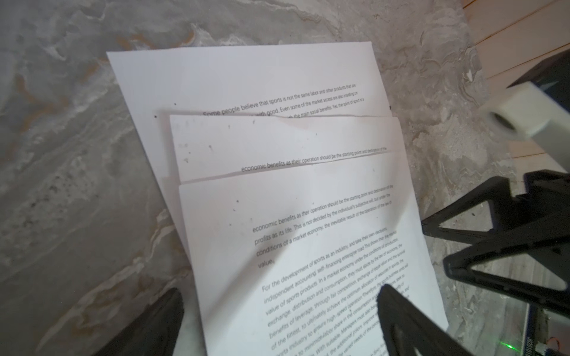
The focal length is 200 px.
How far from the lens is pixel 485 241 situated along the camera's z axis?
138 millimetres

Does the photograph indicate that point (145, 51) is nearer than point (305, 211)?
Yes

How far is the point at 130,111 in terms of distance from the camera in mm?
96

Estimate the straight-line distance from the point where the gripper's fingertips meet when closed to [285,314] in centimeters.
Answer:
4.0

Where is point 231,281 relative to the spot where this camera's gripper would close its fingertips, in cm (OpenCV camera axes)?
(-2.6, 0.0, 1.7)

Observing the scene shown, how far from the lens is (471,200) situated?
7.47 inches

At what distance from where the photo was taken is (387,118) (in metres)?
0.198

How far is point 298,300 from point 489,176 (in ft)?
1.285

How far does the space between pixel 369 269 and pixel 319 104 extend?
0.133 meters

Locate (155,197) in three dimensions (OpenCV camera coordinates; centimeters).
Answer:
(-6.0, 0.6, 9.8)

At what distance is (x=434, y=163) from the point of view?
23.8 cm

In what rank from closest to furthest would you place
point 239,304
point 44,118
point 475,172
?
1. point 44,118
2. point 239,304
3. point 475,172

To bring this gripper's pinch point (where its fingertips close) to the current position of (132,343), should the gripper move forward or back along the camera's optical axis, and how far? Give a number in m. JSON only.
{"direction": "back", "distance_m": 0.030}

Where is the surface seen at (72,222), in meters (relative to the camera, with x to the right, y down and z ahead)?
(-0.086, 0.015, 0.083)

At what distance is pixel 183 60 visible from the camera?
109 millimetres

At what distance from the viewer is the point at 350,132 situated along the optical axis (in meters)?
0.170

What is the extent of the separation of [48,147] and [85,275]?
0.169ft

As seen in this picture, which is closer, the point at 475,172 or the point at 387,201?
the point at 387,201

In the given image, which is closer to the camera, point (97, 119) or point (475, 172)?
point (97, 119)

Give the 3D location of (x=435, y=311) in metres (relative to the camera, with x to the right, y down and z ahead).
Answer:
(0.167, 0.127, 0.212)

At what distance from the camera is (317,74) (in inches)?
6.18

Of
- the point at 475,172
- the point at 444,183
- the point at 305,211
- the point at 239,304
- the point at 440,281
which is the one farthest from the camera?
the point at 475,172

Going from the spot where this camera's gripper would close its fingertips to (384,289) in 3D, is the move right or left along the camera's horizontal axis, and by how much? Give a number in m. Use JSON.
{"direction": "right", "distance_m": 0.048}

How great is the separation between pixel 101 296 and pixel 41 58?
0.316 feet

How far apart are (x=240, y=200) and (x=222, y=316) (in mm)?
59

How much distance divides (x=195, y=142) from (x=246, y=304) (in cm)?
9.0

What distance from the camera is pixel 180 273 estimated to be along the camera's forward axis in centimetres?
10.0
